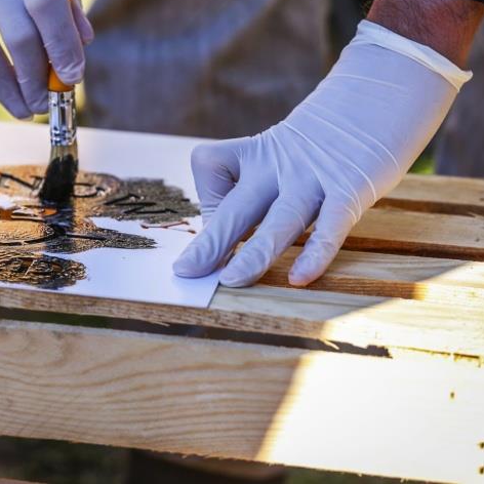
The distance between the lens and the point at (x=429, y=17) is 1.034 m.
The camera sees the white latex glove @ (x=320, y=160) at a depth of 1.012 m.
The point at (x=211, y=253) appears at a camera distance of 0.978 m.
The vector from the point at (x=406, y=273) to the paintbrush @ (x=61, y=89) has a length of 0.244 m.
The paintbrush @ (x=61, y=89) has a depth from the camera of 1.071 m.
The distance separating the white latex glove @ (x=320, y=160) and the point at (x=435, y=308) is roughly 0.116 m.
